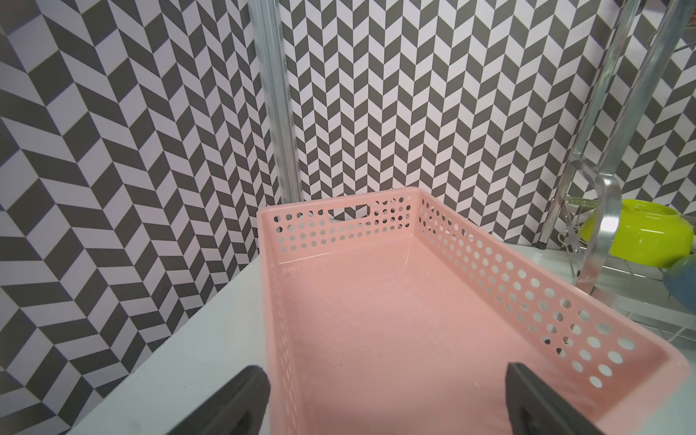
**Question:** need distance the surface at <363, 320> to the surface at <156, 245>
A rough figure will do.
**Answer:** Around 26 centimeters.

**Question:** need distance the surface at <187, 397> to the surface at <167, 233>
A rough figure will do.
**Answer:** Around 18 centimeters.

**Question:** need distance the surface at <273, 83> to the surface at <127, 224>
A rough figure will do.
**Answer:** Around 31 centimeters.

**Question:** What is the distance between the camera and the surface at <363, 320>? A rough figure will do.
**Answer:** Around 28 centimeters.

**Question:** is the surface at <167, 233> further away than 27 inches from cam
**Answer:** No.

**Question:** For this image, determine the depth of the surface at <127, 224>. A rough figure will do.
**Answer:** Around 26 centimeters.

